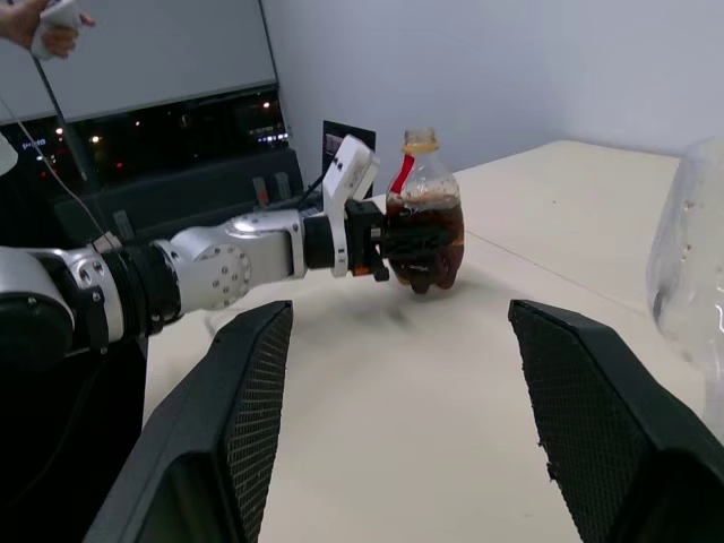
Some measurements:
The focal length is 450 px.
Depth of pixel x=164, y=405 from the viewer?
approximately 6.4 cm
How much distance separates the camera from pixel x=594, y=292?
approximately 39.9 cm
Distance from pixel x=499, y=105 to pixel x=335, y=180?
approximately 72.2 cm
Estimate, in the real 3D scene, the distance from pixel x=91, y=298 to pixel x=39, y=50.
approximately 62.5 cm
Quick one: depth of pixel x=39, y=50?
approximately 68.7 cm
